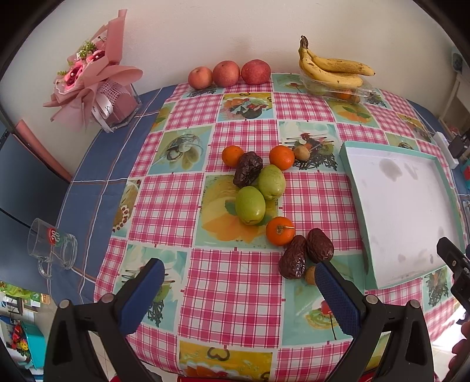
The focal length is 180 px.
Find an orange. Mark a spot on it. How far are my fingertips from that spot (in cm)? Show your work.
Where the fingertips would meet: at (237, 253), depth ≈ 13.1 cm
Orange: at (280, 231), depth ≈ 20.4 cm
Ahead = object depth − fingertip depth = 20.4 − 13.1 = 7.3 cm
Right of the fingertips ≈ 5.0 cm
Down from the fingertips ≈ -0.7 cm
Total distance = √(ahead² + right² + down²) = √(7.3² + 5.0² + (-0.7)²) = 8.9 cm
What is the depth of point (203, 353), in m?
0.164
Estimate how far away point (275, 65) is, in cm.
40.3
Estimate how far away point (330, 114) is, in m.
0.308
